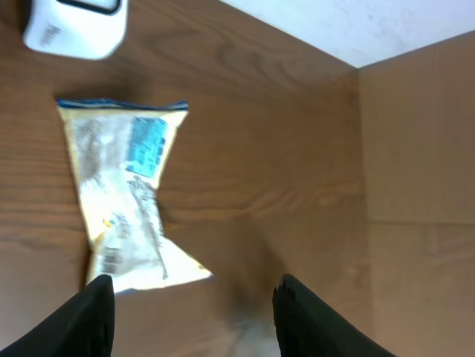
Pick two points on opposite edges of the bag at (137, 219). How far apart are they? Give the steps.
Real size ≈ 20.5 cm
Opposite edges: (122, 102), (147, 288)
Size in pixels = √((147 - 122)² + (288 - 102)²) = 188 px
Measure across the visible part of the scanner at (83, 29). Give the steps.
Real size ≈ 9.5 cm
Opposite edges: (23, 29), (126, 29)
Size in pixels = 126 - 23 = 103 px
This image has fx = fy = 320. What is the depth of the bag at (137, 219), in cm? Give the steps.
Depth = focal length · real size / size in pixels = 320 · 20.5 / 188 = 34.9 cm
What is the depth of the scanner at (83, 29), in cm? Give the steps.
Depth = focal length · real size / size in pixels = 320 · 9.5 / 103 = 29.5 cm
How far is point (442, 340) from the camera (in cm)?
75.7
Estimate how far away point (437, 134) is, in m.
0.74
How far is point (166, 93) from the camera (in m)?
0.43
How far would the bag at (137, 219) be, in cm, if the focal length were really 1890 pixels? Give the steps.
Depth = focal length · real size / size in pixels = 1890 · 20.5 / 188 = 206.1 cm
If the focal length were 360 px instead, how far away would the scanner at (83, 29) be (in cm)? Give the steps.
Depth = focal length · real size / size in pixels = 360 · 9.5 / 103 = 33.2 cm
